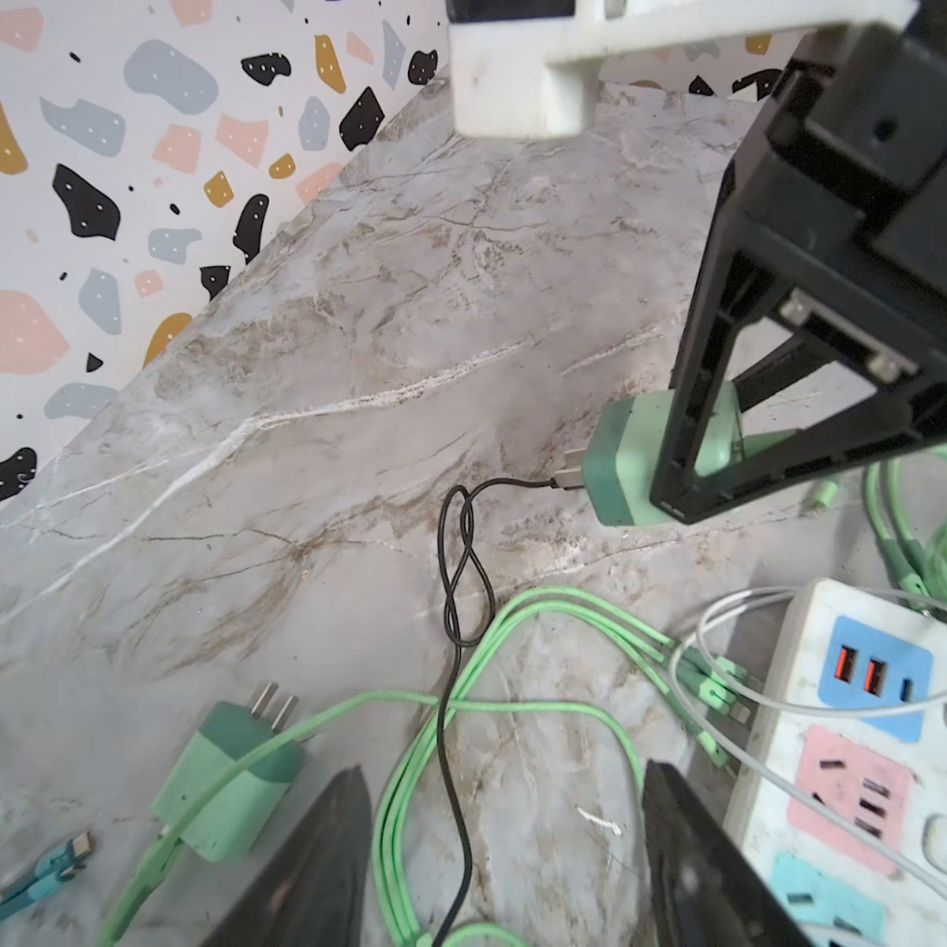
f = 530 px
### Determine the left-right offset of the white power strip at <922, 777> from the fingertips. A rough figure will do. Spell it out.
Right by fourteen centimetres.

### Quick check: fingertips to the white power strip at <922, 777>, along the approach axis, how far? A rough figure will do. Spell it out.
Six centimetres.

